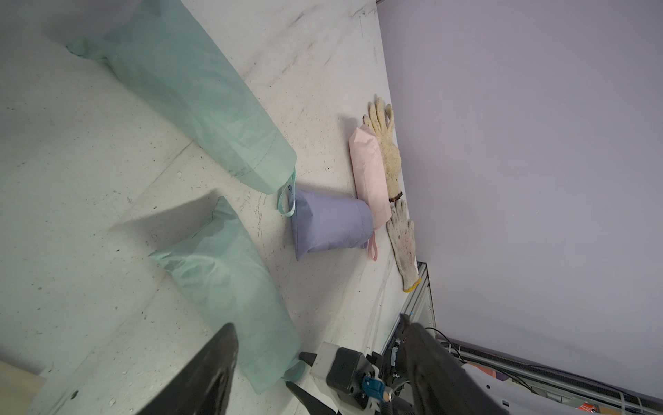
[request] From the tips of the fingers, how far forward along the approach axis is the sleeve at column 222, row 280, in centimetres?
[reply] 8.7 centimetres
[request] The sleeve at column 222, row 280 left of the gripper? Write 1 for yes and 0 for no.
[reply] 1
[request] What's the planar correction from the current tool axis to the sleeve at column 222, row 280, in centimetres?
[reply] left by 8.8 centimetres / down by 5.5 centimetres
